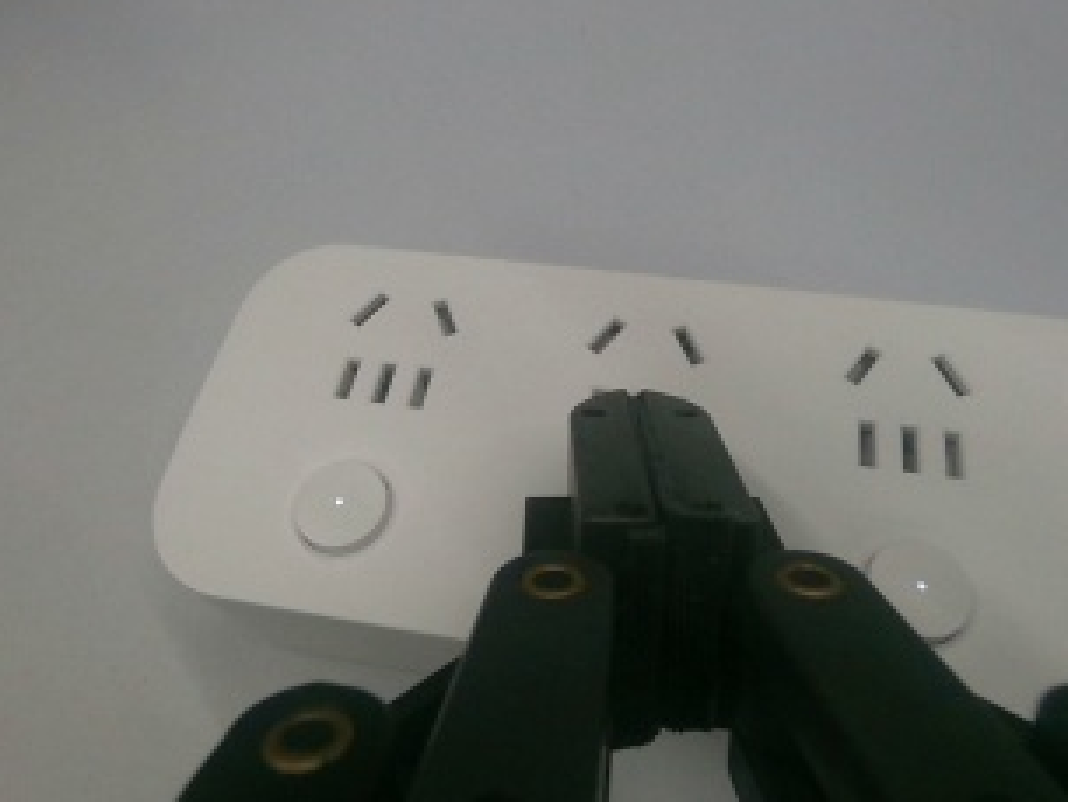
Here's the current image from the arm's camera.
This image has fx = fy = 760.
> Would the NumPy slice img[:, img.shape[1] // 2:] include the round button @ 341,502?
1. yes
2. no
2
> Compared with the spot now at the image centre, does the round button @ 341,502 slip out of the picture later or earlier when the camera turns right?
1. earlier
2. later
1
